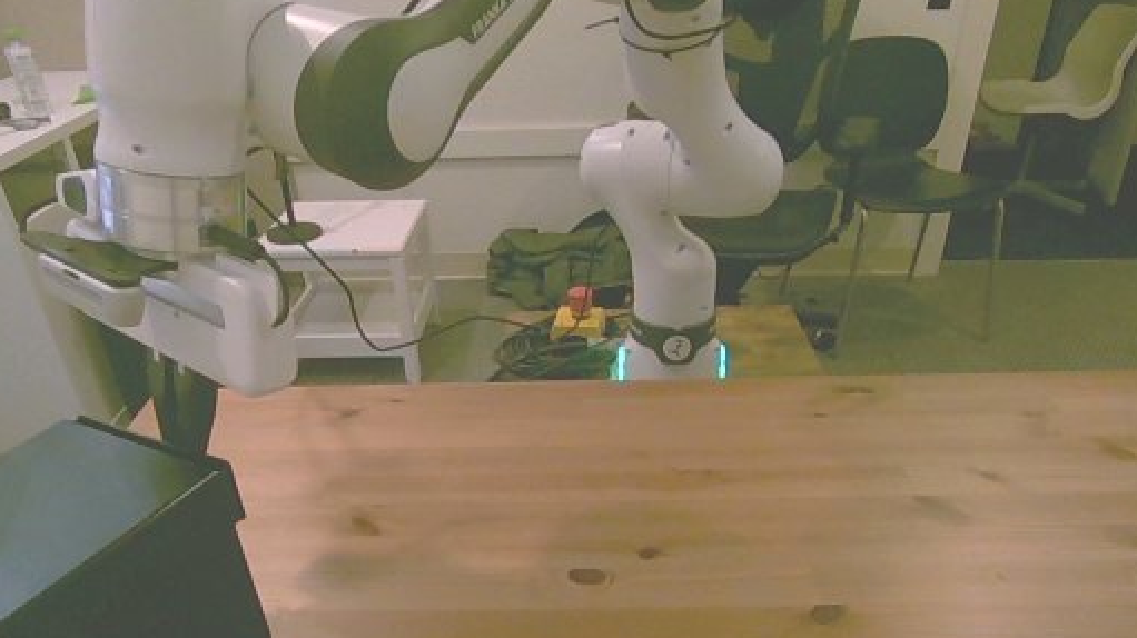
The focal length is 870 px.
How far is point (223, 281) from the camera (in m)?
0.517
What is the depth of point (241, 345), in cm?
52.4
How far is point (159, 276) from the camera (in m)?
0.555
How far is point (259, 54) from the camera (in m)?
0.529
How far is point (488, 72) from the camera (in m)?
0.578
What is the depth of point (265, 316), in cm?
52.2
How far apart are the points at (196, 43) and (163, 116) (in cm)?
4.4
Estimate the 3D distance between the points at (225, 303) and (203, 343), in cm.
3.9
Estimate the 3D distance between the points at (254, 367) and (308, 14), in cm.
21.7
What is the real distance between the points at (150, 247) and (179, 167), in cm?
5.1
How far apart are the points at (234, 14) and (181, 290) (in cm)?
16.4
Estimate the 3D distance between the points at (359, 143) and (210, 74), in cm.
8.8
